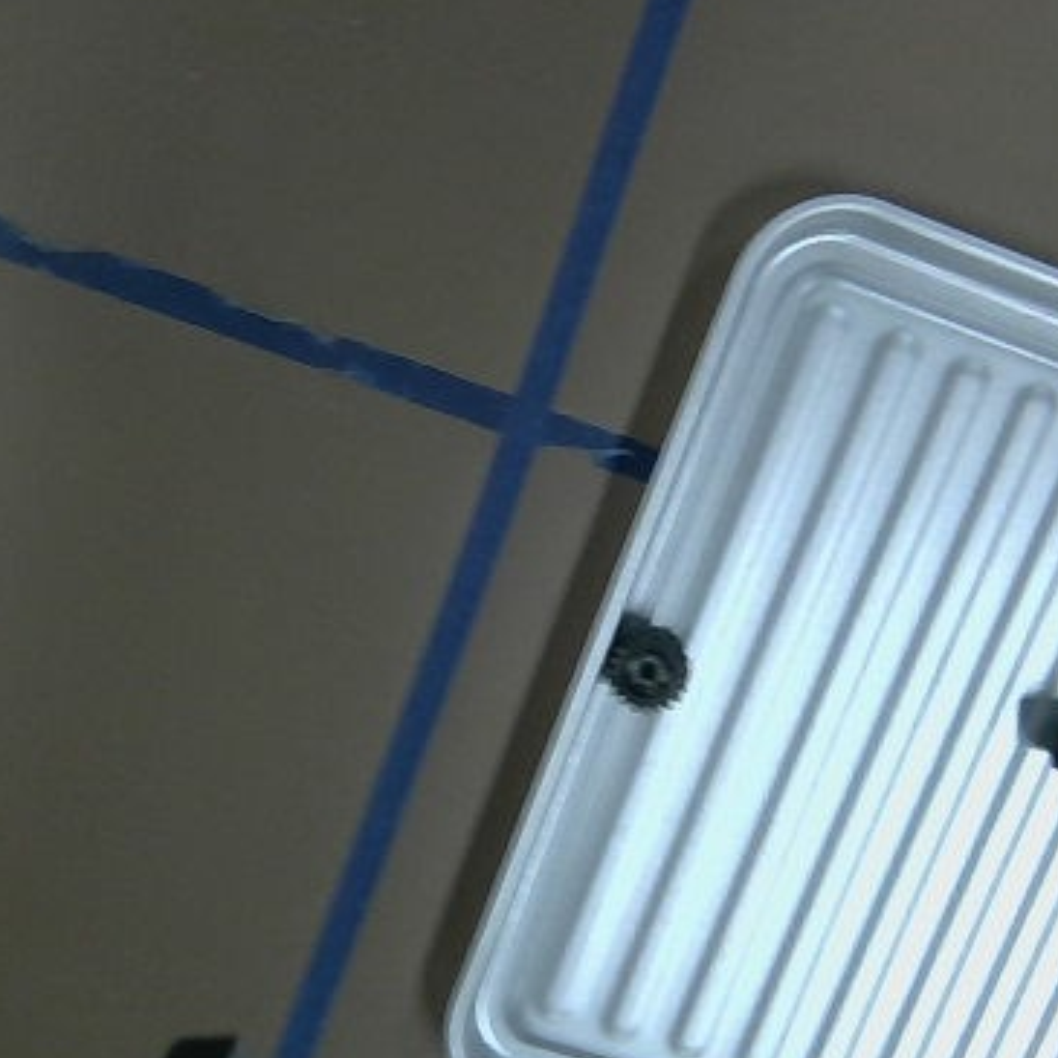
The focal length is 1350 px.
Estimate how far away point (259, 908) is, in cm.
36.1
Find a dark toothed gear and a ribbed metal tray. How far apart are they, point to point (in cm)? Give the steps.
Dark toothed gear: pixel (647, 665), depth ≈ 34.5 cm
Ribbed metal tray: pixel (804, 926), depth ≈ 37.2 cm
Difference in the image plane ≈ 8.6 cm
Depth difference = 37.2 - 34.5 = 2.7 cm
Straight-line distance = √(difference in the image plane² + depth difference²) = √(8.6² + 2.7²) = 9.0 cm
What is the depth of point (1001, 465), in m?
0.35
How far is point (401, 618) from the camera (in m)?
0.35
